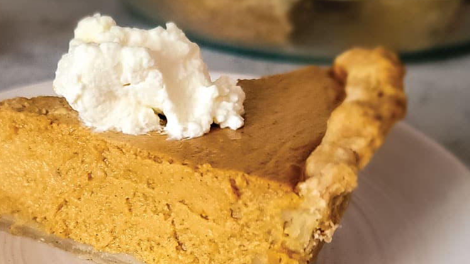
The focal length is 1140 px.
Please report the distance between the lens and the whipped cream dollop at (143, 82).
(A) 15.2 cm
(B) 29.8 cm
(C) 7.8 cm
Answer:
(B)
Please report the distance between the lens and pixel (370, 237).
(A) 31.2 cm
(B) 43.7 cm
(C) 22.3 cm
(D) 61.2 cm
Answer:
(A)
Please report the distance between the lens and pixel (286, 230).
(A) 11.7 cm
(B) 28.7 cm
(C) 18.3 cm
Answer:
(B)
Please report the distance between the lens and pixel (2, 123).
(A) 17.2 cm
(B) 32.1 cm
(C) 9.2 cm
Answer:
(B)
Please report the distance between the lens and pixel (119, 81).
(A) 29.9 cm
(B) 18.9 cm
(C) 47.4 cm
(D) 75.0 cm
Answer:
(A)
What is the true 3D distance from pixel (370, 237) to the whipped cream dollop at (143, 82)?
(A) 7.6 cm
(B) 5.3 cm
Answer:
(A)
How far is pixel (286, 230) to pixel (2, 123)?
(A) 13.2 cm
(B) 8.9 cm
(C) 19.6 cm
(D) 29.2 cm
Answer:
(B)
